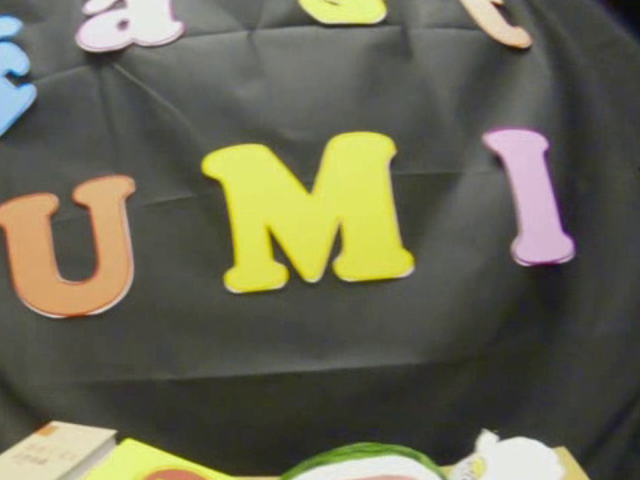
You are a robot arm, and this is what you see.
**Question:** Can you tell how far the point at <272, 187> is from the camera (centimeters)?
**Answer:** 81

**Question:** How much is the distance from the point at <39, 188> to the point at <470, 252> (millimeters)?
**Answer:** 902

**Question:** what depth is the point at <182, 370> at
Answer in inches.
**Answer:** 30

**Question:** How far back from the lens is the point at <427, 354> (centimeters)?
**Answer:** 82

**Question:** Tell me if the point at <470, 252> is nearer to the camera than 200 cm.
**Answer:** Yes.

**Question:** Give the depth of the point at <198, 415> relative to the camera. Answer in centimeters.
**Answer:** 76

